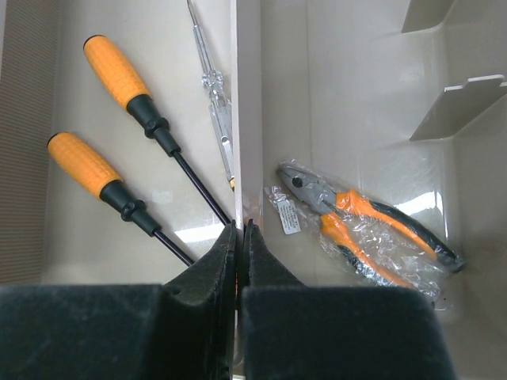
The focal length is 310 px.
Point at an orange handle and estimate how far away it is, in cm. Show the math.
Position in the image: (83, 164)
Opposite edges: (71, 176), (94, 151)
Span in the image = √((94 - 71)² + (176 - 151)²) = 34 px
True span ≈ 2.1 cm
Depth = focal length · true span / span in the image = 310 · 2.1 / 34 = 19.1 cm
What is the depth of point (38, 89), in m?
0.217
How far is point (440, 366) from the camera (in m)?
0.030
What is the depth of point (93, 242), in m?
0.214
